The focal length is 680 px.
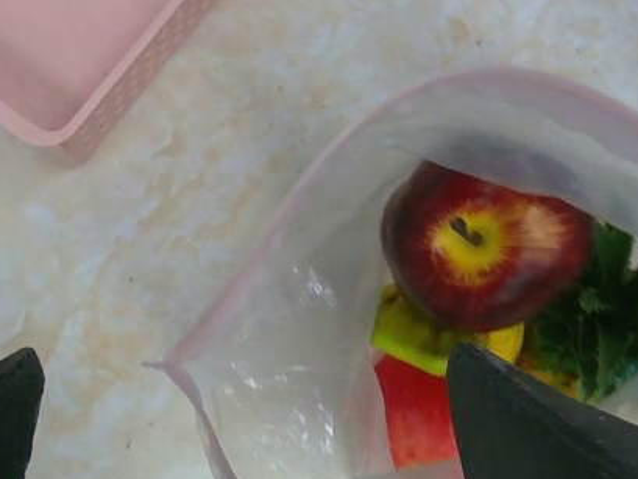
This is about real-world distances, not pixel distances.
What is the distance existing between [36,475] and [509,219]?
310 mm

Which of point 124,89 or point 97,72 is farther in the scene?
point 97,72

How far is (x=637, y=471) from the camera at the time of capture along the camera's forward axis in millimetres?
88

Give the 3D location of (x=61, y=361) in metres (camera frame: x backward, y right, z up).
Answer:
(-0.391, -0.156, -0.073)

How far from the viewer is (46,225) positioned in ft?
1.324

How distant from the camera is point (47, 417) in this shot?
0.383 meters

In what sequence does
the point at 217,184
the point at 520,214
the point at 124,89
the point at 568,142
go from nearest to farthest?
the point at 568,142
the point at 520,214
the point at 124,89
the point at 217,184

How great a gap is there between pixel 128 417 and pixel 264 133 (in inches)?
7.85

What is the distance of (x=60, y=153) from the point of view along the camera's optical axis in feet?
1.357

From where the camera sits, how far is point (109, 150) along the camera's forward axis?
421mm

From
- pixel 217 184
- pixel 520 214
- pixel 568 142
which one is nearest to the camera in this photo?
pixel 568 142

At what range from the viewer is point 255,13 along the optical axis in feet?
1.501

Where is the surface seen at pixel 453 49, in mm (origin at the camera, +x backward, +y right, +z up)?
(-482, 91, 130)

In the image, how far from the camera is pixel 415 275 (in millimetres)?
234

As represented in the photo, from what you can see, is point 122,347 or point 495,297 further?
point 122,347

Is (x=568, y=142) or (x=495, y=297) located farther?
(x=495, y=297)

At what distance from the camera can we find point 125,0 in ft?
1.447

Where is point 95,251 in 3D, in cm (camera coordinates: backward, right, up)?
(-40.7, -13.9, -0.8)

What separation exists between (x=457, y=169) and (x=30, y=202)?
287 millimetres

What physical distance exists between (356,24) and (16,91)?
9.04 inches

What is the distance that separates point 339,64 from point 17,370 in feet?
1.240

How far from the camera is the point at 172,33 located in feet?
1.285

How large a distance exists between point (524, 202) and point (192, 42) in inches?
11.54
